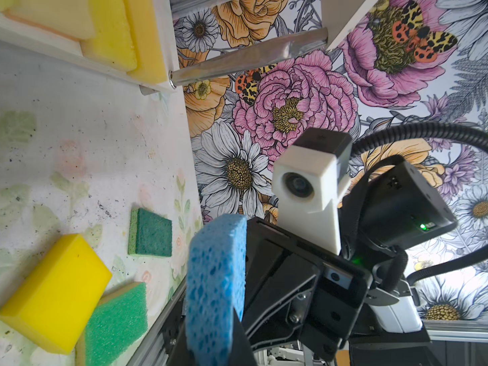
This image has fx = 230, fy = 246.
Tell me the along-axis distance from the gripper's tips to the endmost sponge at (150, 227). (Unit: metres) 0.263 m more.
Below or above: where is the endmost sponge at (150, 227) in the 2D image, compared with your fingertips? In the 2D image, the endmost sponge at (150, 227) is above the fingertips.
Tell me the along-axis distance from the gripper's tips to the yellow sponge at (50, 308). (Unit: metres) 0.075 m more.
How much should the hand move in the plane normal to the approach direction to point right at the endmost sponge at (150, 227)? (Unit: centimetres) Shift 11.0 cm to the left and 13.8 cm down.
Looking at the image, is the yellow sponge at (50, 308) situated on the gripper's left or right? Left.
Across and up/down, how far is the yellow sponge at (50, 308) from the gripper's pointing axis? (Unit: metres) The in-plane displacement from the gripper axis to the yellow sponge at (50, 308) amounts to 0.147 m to the left and 0.089 m down.
